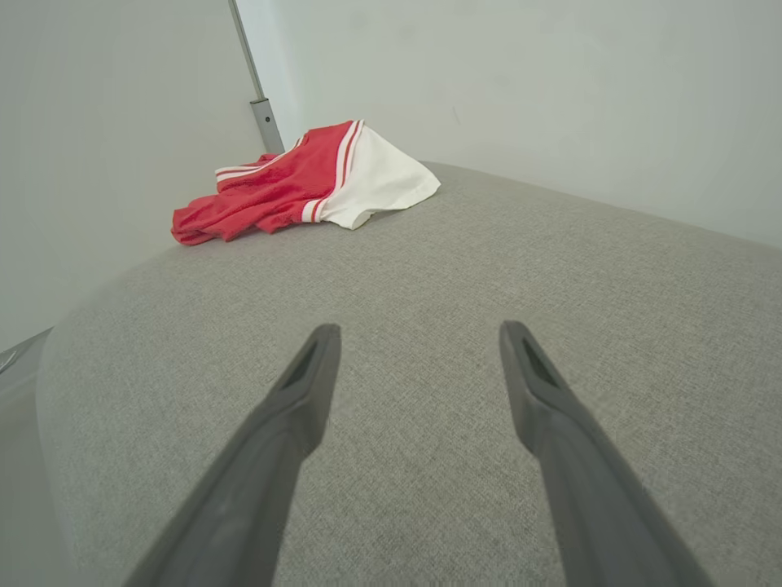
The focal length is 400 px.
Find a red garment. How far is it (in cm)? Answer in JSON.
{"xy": [272, 190], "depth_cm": 40.2}
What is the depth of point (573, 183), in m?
0.570
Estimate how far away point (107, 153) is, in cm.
78.1
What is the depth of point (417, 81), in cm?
69.2
